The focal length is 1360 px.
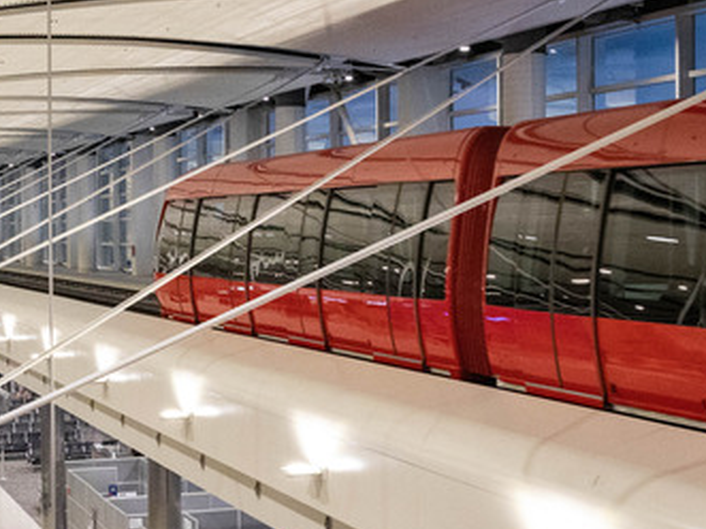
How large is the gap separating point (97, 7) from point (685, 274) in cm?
940

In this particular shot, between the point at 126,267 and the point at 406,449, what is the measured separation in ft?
123

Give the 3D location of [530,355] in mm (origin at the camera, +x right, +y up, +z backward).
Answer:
(1483, -761, -11371)

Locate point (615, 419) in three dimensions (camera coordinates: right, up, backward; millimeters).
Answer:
(1903, -1123, -9839)

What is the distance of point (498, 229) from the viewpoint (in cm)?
1188

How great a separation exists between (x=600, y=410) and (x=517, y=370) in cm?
149

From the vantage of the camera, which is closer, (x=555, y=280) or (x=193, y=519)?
(x=555, y=280)

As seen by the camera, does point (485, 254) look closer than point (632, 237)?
No

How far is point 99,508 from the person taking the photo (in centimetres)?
2461

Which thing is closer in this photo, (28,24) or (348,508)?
(348,508)

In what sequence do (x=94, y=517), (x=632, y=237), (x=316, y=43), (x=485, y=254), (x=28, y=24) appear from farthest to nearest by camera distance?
(x=94, y=517), (x=316, y=43), (x=28, y=24), (x=485, y=254), (x=632, y=237)

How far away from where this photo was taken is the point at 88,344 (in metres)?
19.8

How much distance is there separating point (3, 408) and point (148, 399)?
1090 inches

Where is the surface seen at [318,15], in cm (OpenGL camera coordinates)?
(-46, 337, -1855)

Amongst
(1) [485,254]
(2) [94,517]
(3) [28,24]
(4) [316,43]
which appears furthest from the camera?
(2) [94,517]

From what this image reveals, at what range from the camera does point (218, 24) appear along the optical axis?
18.9 meters

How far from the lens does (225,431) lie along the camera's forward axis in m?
13.9

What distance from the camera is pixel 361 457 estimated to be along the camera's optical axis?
10728 millimetres

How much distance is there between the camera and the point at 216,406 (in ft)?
46.8

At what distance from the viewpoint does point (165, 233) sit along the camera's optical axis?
2327 centimetres

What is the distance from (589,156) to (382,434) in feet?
8.79

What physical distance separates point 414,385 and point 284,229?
4.95 meters

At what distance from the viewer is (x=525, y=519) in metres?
8.57
